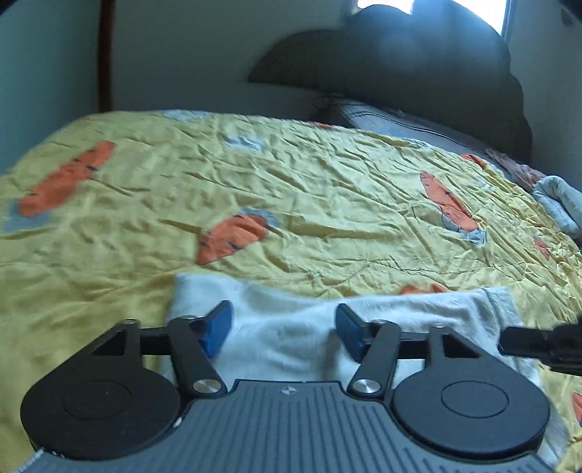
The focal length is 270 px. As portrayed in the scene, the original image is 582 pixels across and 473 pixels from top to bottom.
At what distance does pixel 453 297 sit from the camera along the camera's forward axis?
179mm

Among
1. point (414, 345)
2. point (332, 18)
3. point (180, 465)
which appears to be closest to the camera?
point (180, 465)

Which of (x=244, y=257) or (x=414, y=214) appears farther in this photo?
(x=414, y=214)

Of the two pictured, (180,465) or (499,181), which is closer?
(180,465)

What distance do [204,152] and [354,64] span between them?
106.0cm

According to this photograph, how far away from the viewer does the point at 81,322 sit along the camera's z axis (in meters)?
0.143

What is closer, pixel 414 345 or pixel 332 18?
pixel 414 345

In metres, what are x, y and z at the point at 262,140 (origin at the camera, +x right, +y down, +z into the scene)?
(-0.041, -0.173, 0.426)

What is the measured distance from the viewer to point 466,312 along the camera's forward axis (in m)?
0.170

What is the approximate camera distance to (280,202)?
0.957 feet

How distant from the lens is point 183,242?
0.727 feet

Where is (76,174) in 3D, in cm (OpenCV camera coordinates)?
(-27.6, -9.2, 26.6)

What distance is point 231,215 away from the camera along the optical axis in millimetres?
260

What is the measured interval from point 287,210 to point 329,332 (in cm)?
16.3

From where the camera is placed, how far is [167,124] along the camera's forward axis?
1.418 feet

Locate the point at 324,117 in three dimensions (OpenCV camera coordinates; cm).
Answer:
(15.5, -53.7, 105.2)

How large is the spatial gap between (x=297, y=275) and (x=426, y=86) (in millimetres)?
1394

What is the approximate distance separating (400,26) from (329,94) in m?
0.531

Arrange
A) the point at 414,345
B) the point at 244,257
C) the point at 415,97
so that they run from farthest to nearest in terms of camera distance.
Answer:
the point at 415,97, the point at 244,257, the point at 414,345

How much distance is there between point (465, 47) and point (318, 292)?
1.592 metres

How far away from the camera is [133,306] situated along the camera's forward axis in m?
0.165

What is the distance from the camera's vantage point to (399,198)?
1.153ft

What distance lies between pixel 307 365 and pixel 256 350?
0.028 metres
